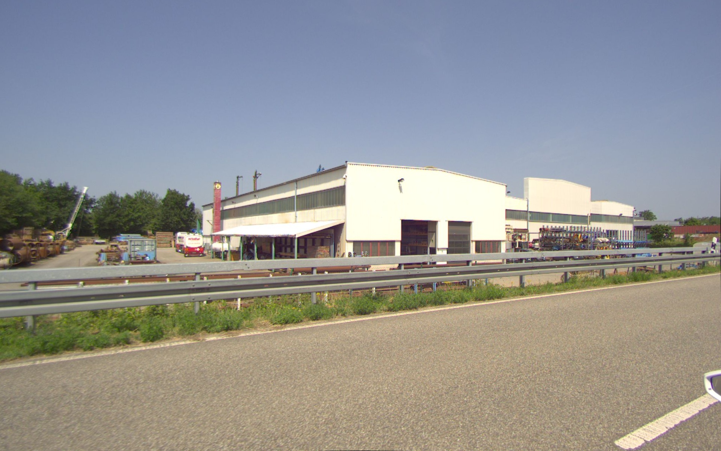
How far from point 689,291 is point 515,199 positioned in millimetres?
51032

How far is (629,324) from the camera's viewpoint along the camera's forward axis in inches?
222

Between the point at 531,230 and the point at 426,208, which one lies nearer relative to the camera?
the point at 426,208

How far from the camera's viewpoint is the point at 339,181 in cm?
2960

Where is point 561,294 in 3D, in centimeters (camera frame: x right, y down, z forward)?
(431, 138, 804)

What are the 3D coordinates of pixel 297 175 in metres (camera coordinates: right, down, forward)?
(-6.40, -4.93, 36.05)

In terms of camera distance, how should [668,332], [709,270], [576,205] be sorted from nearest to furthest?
[668,332]
[709,270]
[576,205]

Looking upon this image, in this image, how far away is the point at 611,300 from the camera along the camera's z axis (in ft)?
24.7

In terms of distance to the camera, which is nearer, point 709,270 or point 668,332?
point 668,332

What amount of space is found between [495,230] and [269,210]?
989 inches

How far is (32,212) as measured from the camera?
240 feet

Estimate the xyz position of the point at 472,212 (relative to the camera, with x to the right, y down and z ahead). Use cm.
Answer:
(1108, -155, 3746)

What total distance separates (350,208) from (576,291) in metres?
21.7

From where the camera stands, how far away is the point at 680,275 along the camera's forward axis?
11657 mm

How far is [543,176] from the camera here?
2423 inches

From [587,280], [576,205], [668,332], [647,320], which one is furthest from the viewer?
[576,205]

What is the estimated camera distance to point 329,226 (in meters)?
29.7

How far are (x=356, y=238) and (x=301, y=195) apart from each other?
8882mm

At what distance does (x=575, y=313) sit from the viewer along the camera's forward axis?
628cm

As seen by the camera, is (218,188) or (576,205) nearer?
(218,188)

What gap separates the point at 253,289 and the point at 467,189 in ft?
111

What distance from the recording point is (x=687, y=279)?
10.9 meters

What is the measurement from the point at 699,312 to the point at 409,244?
108 ft
